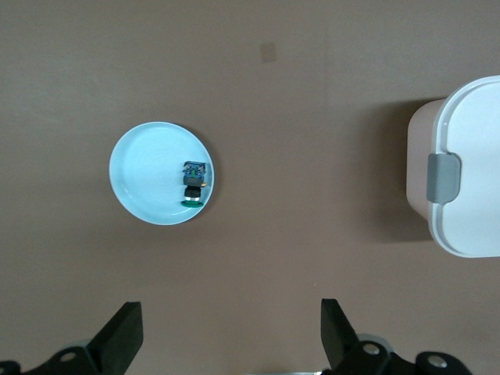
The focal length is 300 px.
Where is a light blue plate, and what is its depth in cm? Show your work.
Location: (150, 155)
Edges: (109, 173), (213, 173)
Size in the image = 213 - 109 = 104 px
Physical size: about 18.5 cm
Distance from the camera = focal length * physical size / size in the image = 300 * 18.5 / 104 = 53.4 cm
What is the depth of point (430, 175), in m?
0.395
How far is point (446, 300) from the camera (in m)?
0.592
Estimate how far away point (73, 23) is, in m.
0.486
